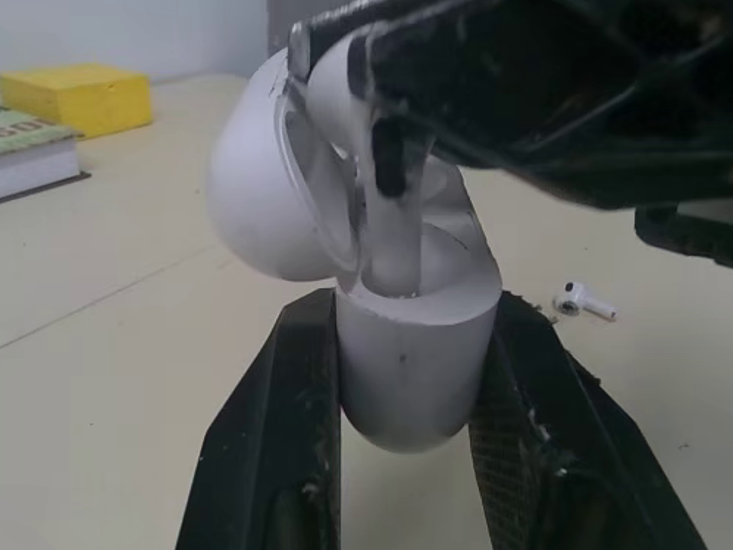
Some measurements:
**Report the depth value at the spot at pixel column 575, row 333. (in cm) Return JSON.**
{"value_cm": 28.7}

**Which is farther away in this picture, the spot at pixel column 303, row 88 or the spot at pixel column 711, row 246? Return JSON.**
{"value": "spot at pixel column 711, row 246"}

**The spot at pixel column 583, row 336 vs the spot at pixel column 611, row 431, which is nearer the lens? Return JSON.**
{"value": "spot at pixel column 611, row 431"}

**Could you tell me how far apart the spot at pixel column 303, row 88 and the spot at pixel column 611, row 431 really are? (in cm) Return JSON.**
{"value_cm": 5.0}

**Does the camera see the spot at pixel column 517, row 480 from a shorter distance than the spot at pixel column 135, row 290? Return JSON.**
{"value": true}

